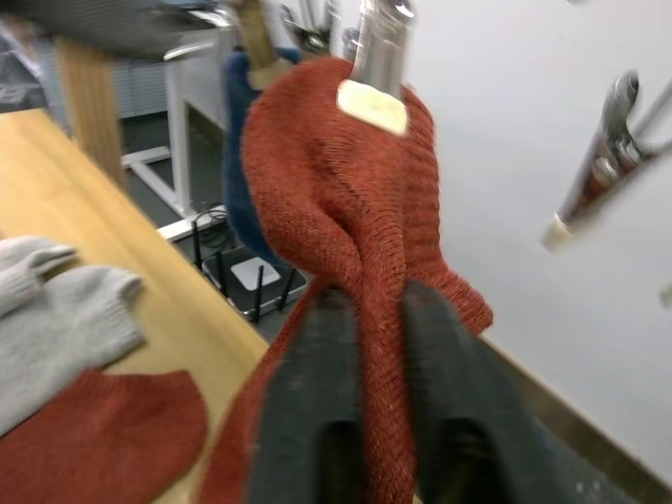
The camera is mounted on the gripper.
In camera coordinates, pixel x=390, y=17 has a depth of 12 cm.
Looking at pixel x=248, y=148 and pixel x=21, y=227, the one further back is pixel x=21, y=227.
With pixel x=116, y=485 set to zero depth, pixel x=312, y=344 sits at -16 cm.
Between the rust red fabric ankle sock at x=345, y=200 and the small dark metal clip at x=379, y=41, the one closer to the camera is the rust red fabric ankle sock.
